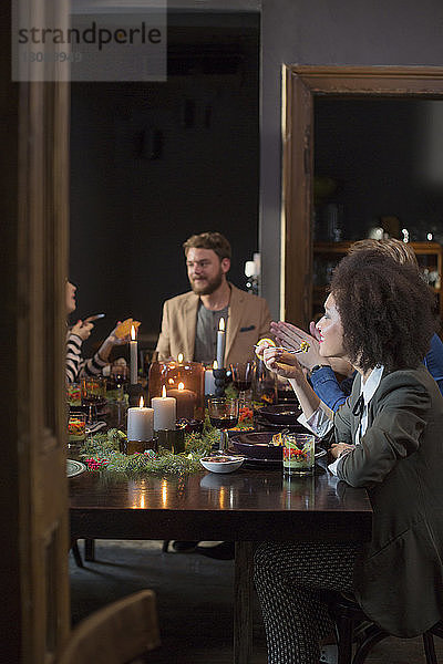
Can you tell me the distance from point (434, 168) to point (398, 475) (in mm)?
5624

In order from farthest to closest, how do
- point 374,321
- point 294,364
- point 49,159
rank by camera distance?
point 294,364, point 374,321, point 49,159

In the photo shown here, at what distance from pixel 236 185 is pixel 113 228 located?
105 centimetres

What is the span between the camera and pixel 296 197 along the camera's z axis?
14.6 feet

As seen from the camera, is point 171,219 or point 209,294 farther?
point 171,219

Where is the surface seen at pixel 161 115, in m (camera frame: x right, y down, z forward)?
(-0.49, -1.74, 6.34)

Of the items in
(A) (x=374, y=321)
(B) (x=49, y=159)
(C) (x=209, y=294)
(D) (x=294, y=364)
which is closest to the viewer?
(B) (x=49, y=159)

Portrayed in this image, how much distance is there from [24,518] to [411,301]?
141 centimetres

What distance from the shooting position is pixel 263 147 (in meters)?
4.50

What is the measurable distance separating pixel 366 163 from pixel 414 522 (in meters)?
5.51

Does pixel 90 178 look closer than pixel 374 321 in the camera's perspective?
No

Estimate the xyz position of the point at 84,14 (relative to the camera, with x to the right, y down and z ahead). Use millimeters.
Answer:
(-899, -2085, 5180)

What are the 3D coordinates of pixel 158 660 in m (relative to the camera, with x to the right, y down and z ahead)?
(-0.21, 1.09, 2.62)

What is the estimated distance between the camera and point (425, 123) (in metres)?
7.00

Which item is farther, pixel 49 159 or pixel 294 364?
pixel 294 364

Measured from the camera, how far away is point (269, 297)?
4.54 meters

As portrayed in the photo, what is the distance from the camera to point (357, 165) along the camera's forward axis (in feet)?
22.7

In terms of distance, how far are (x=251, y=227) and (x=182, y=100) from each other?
1162mm

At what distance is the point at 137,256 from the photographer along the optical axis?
635cm

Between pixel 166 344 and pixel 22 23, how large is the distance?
3543mm

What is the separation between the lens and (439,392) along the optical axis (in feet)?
6.40

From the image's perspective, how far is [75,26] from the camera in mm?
5398

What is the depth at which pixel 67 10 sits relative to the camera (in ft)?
2.81
